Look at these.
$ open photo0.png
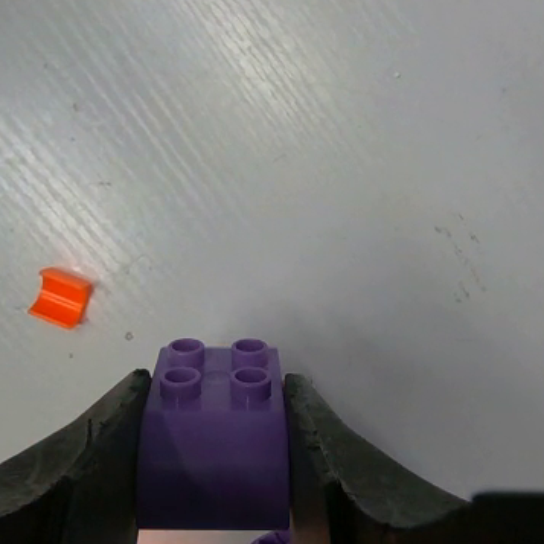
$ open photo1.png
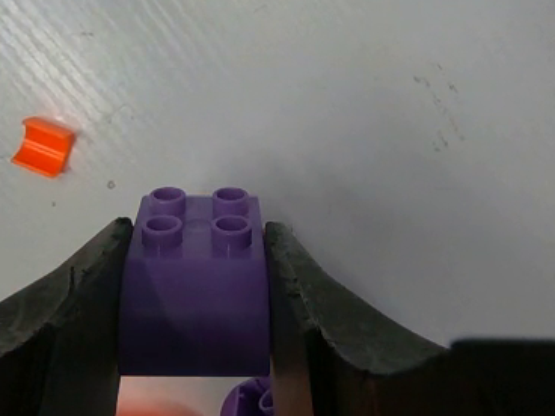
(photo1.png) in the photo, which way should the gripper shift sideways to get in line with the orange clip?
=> left
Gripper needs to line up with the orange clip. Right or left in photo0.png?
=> left
